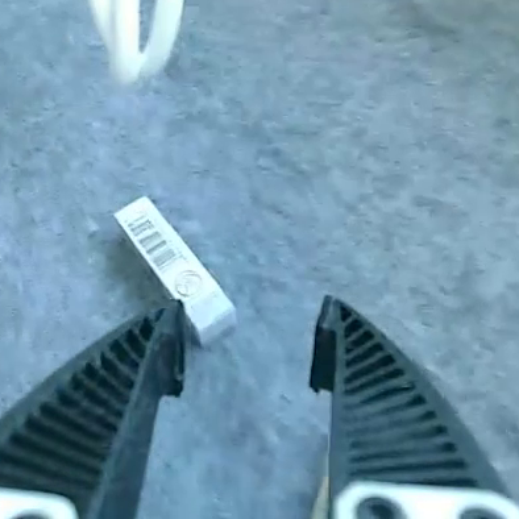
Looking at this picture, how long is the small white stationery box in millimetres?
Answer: That's around 62 millimetres.
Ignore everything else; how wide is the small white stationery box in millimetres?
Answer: It's about 15 millimetres across.
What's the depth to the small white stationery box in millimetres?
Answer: I'd say 215 millimetres.
